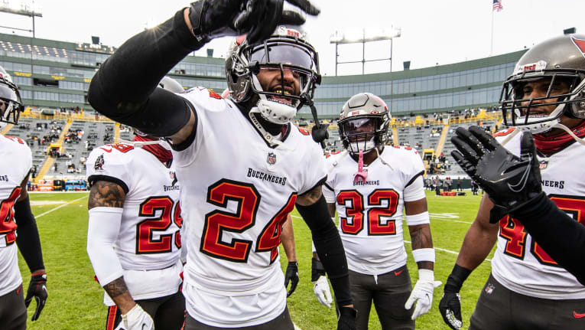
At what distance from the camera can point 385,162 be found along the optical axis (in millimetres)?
3682

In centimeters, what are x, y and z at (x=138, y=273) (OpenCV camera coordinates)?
(-115, 82, 273)

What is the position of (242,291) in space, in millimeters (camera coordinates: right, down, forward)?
(-286, 730, 2097)

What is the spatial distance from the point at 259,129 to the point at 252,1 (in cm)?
91

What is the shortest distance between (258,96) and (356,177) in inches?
71.7

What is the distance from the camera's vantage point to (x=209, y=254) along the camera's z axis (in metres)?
2.10

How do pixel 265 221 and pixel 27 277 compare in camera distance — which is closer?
pixel 265 221

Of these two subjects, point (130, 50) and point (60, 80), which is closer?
point (130, 50)

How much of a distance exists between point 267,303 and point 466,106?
6204 centimetres

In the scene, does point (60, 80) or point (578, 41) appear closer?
point (578, 41)

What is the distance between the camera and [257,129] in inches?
86.4

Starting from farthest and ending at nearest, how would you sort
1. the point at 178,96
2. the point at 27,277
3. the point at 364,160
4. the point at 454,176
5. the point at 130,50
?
the point at 454,176 → the point at 27,277 → the point at 364,160 → the point at 178,96 → the point at 130,50

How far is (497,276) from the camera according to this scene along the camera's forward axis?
256 cm

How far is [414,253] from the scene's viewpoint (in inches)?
142

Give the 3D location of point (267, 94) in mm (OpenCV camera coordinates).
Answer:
(-137, -376, 2077)

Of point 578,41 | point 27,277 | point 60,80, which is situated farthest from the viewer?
point 60,80

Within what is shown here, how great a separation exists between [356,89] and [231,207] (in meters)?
65.5

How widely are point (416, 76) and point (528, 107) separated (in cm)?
6420

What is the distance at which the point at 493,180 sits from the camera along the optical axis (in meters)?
1.41

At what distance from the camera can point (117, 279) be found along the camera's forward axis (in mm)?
2444

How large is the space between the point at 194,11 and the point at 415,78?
65.7 meters

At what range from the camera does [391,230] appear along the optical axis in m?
3.54

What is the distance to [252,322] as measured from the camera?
6.80 feet
